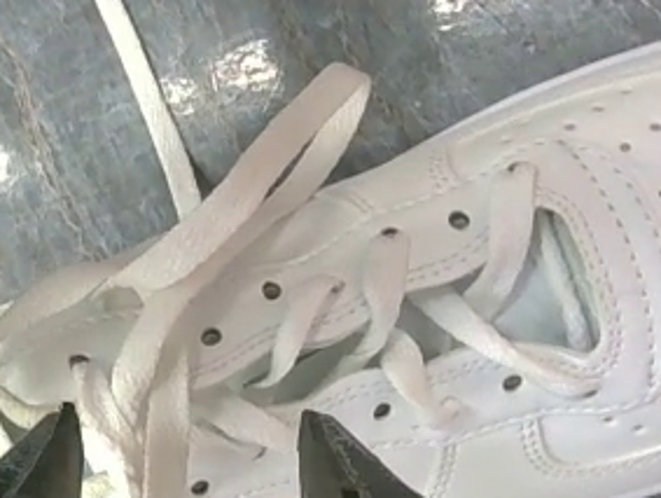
Q: If I'm looking through this camera, how far away is the spot at x=251, y=78, in millimetres?
A: 274 mm, roughly.
Q: Compared with the spot at x=325, y=40, is the spot at x=634, y=405 closer to the camera?
A: Yes
Q: Camera-to-spot at x=458, y=478 range, in millimetres?
A: It's 199 mm away.
Q: Which lies at a shorter distance from the camera: the spot at x=346, y=319 or the spot at x=40, y=263?
A: The spot at x=346, y=319, by the look of it.
Q: The spot at x=40, y=263 to the spot at x=634, y=405, how far, in millimetres?
A: Around 197 mm.
Q: I'd like the distance from the camera to the spot at x=33, y=405. In millimetres, please.
A: 167 mm.
Q: Tell me the distance between the spot at x=325, y=40 and the spot at x=458, y=478. In millimetres, please.
A: Around 130 mm, point to point.
